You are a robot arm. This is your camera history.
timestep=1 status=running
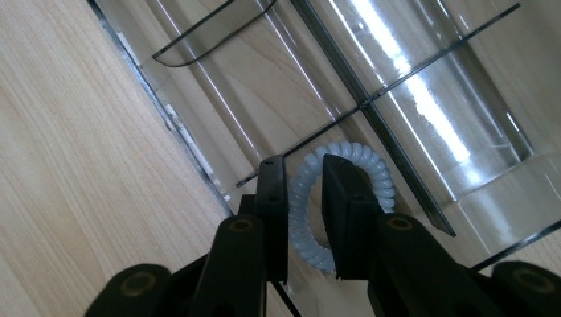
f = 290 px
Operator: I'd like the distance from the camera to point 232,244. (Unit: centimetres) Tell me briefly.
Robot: The distance between the lens and point 232,244 is 6.1 cm.
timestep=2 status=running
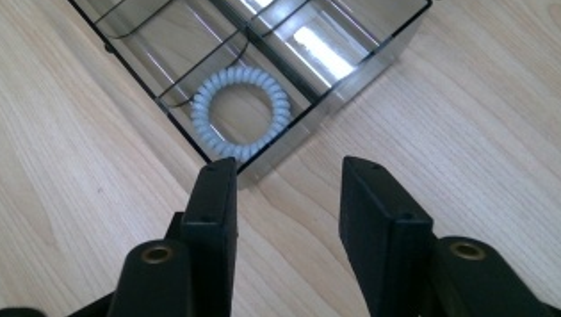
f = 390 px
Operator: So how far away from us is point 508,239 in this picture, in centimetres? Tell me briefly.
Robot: From the lens, point 508,239 is about 19.6 cm away.
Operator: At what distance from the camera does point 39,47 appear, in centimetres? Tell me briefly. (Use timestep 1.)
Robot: From where the picture was taken, point 39,47 is about 14.0 cm away.
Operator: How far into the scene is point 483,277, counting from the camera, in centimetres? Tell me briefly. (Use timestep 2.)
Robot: Seen from the camera, point 483,277 lies at a depth of 6.4 cm.
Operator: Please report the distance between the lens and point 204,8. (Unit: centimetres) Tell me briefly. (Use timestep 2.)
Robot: Relative to the camera, point 204,8 sits at a depth of 23.1 cm.
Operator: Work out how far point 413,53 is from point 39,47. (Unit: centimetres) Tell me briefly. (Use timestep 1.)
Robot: The straight-line distance between point 413,53 and point 39,47 is 17.7 cm.
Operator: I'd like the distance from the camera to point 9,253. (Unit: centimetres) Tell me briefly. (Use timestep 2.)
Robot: The distance between the lens and point 9,253 is 20.4 cm.
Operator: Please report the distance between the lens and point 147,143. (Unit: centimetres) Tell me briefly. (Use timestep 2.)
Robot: The estimated depth of point 147,143 from the camera is 21.4 cm.
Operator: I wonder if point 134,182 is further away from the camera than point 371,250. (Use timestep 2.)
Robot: yes
